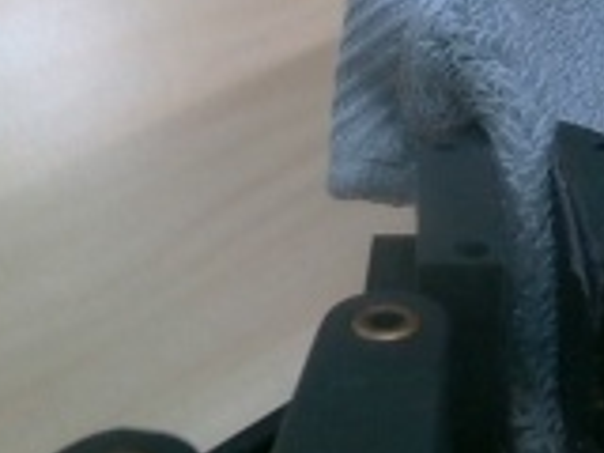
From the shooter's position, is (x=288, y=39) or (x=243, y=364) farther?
(x=288, y=39)

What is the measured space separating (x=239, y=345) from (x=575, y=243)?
0.497 ft

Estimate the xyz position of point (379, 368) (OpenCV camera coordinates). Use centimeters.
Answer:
(0.6, 1.1, 6.7)

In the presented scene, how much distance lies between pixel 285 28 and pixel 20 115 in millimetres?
101

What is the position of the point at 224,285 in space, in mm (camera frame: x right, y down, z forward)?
(-20, 16, 239)

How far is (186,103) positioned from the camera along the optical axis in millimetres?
284

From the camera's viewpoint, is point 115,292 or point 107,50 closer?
point 115,292

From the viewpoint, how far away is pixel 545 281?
3.75 inches

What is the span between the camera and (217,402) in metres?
0.216

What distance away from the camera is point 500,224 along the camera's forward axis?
83 mm

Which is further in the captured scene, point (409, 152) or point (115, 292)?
point (115, 292)

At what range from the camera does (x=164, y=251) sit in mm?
244

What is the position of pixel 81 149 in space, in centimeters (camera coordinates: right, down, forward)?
(-6.7, -2.5, 26.7)

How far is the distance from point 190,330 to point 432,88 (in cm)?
13.2

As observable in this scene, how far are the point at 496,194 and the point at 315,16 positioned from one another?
24.9cm

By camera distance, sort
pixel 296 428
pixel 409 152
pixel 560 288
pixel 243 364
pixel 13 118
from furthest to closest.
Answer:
pixel 13 118 → pixel 243 364 → pixel 409 152 → pixel 560 288 → pixel 296 428

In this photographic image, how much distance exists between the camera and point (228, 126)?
0.915ft

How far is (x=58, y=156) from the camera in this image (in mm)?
264

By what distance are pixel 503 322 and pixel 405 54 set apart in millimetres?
52

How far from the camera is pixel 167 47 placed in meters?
0.303

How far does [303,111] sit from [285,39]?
4.1cm

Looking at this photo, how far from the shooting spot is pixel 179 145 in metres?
0.272

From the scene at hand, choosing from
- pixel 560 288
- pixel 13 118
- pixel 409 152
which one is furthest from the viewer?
pixel 13 118
